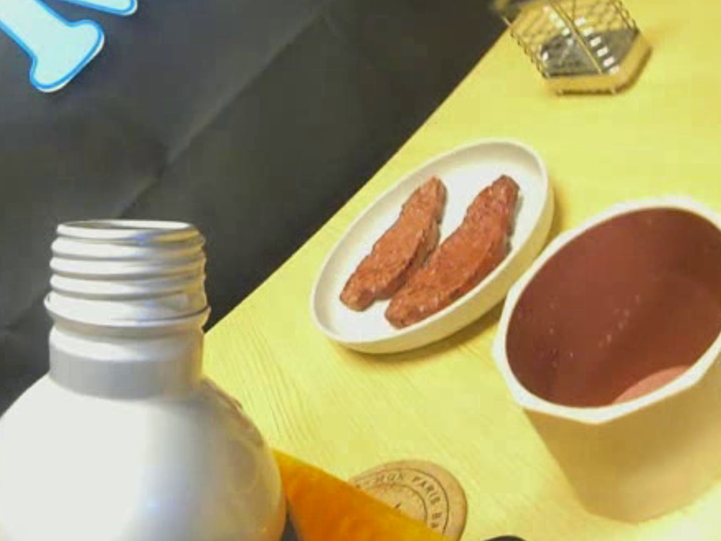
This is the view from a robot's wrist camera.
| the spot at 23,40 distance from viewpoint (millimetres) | 486 |
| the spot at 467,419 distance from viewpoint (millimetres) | 250 |
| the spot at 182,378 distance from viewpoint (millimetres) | 93 |
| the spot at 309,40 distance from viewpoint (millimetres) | 613 |
